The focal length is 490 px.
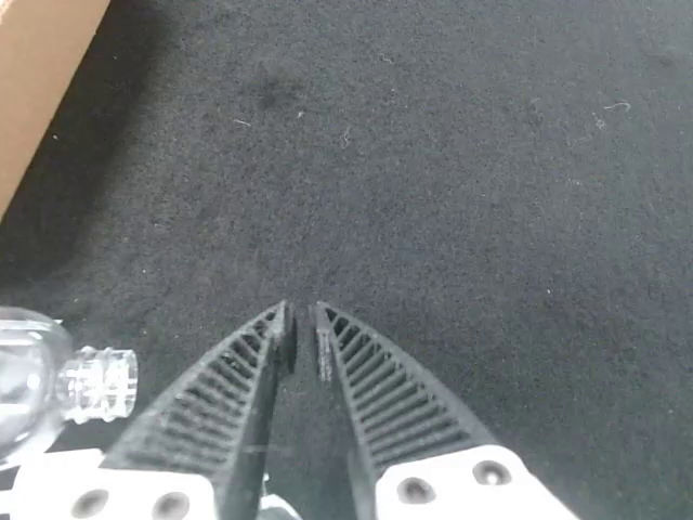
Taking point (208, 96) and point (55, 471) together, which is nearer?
point (55, 471)

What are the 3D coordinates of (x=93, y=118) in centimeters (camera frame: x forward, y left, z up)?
(18.7, 9.3, 5.1)

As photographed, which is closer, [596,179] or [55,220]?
[55,220]

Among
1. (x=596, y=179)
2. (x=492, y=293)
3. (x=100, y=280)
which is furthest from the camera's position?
(x=596, y=179)

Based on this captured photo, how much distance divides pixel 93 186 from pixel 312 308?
0.295ft

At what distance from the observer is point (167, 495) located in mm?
76

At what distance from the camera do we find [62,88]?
17.5 cm

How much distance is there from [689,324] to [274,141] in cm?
18.8

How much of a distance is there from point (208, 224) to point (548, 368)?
138 mm

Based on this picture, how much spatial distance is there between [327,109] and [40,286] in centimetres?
12.7

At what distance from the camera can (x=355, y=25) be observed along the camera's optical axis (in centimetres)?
22.9

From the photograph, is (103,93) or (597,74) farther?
(597,74)

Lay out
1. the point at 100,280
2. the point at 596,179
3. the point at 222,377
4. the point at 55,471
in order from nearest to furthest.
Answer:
the point at 222,377 < the point at 55,471 < the point at 100,280 < the point at 596,179

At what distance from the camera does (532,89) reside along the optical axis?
0.774 feet

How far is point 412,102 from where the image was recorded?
0.219 m

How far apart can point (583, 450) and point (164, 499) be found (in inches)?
6.16

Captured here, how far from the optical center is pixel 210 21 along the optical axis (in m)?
0.214

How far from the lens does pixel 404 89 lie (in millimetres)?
221

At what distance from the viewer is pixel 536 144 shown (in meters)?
0.224

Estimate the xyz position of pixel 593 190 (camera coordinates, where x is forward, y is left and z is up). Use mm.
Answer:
(221, -114, 29)

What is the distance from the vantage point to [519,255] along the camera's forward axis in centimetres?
20.2

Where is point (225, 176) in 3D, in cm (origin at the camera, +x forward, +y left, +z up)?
(18.9, 4.4, 3.0)

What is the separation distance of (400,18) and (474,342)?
0.156 m
